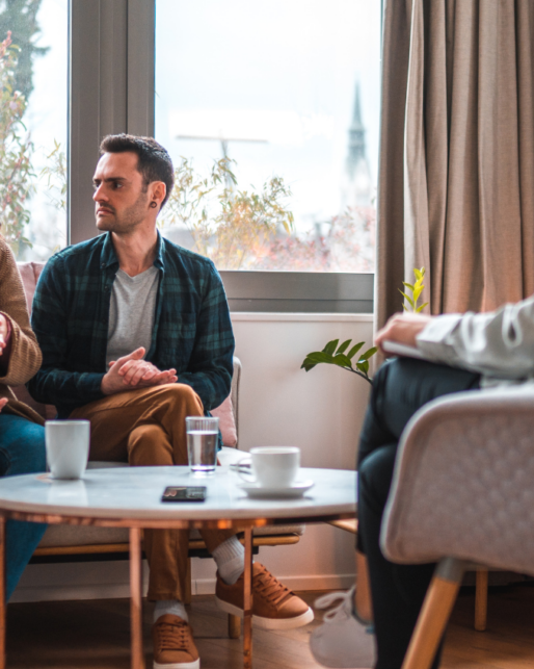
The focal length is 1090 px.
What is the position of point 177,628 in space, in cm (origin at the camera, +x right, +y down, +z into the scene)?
(-19, 61, 226)

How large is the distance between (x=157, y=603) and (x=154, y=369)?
0.56 m

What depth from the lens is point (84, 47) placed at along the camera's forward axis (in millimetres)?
3188

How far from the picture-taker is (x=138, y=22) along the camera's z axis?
3.23 m

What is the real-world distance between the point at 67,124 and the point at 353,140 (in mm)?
880

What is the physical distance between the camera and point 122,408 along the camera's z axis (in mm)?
2539

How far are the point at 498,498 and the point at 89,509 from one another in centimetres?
61

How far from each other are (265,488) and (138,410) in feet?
2.80

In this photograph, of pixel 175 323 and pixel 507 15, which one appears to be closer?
pixel 175 323

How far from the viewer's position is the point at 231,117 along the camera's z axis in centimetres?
333

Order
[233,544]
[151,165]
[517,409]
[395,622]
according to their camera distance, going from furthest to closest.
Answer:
[151,165] > [233,544] > [395,622] > [517,409]

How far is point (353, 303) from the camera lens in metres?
3.41

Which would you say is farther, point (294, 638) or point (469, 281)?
point (469, 281)

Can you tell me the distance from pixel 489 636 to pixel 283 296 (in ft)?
4.00

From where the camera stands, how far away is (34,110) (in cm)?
319

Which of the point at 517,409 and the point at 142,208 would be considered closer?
the point at 517,409

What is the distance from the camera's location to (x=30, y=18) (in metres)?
3.19

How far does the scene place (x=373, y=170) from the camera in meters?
3.45

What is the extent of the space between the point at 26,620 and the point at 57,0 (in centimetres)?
174

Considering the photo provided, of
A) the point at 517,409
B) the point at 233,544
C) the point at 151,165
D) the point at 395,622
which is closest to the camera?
the point at 517,409

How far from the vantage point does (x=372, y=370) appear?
3272mm

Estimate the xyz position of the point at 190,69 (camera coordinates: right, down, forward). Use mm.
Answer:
(-225, -781, 3298)

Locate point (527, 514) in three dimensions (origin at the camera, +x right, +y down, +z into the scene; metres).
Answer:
(0.30, 0.20, 1.23)
